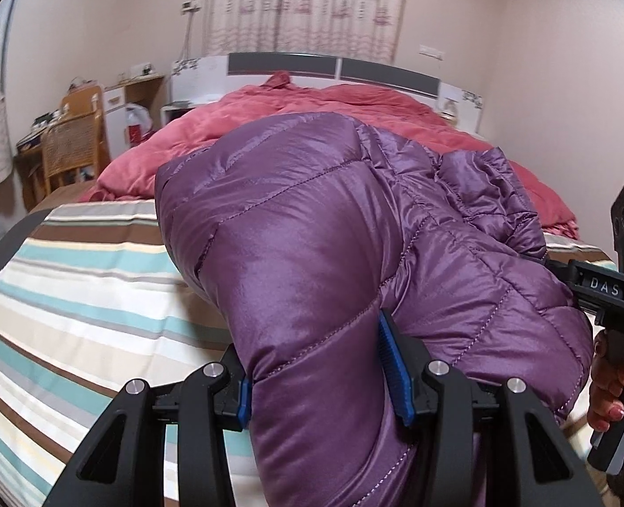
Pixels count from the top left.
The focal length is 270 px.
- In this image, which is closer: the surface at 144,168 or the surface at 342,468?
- It's the surface at 342,468.
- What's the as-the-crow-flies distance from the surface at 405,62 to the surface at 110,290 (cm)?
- Close to 259.9 centimeters.
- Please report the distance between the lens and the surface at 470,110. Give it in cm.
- Depth: 205.2 centimeters.
